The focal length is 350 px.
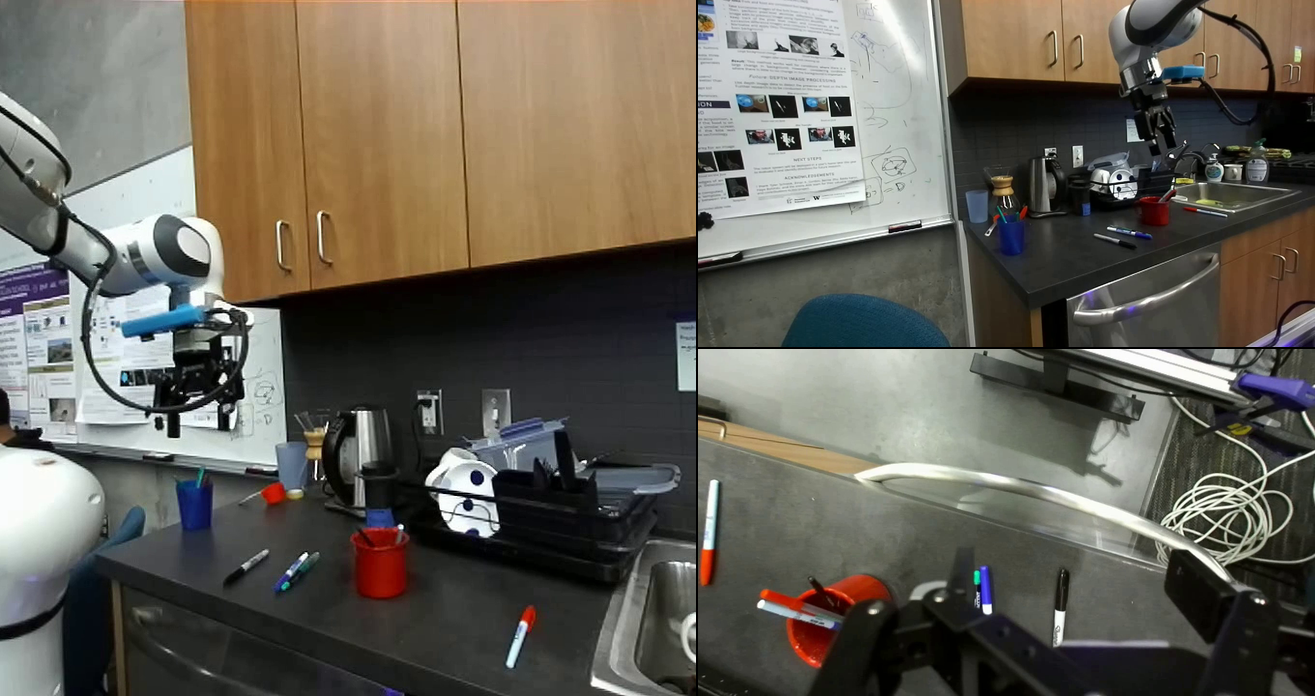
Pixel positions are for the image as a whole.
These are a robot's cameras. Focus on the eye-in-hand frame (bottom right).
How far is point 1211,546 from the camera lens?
1.202 meters

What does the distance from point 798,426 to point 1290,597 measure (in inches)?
73.77

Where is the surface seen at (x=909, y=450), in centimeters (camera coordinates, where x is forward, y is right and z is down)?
(130.3, -36.2, -26.7)

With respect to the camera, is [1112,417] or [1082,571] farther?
[1112,417]

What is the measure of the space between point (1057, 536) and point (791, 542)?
34.1 centimetres

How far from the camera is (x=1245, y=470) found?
1.180 meters

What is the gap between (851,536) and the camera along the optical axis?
446 millimetres

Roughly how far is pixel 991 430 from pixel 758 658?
0.972m

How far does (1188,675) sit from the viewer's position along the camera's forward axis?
8.4 centimetres

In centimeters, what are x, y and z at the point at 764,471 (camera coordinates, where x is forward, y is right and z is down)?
(45.3, -31.1, -6.6)

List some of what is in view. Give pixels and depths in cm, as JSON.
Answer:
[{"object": "thin black pen", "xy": [819, 590], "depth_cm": 37.7}, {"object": "black-capped marker", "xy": [1060, 607], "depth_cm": 41.3}]

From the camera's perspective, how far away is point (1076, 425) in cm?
122.4

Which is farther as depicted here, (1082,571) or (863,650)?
(1082,571)

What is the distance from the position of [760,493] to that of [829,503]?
0.312ft

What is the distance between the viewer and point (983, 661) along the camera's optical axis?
8.9 cm

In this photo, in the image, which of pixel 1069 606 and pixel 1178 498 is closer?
pixel 1069 606

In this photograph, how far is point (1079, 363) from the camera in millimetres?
491

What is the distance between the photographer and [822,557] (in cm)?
45.4
